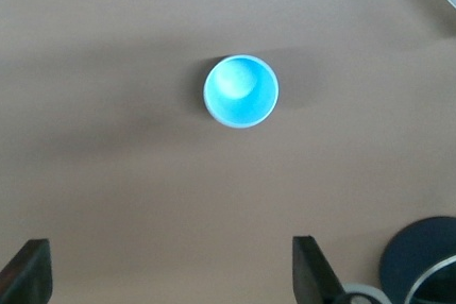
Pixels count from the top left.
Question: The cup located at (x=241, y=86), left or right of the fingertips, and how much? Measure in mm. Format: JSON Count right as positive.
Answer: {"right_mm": 64}

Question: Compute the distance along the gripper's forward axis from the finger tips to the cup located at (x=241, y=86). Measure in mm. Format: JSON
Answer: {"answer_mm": 343}

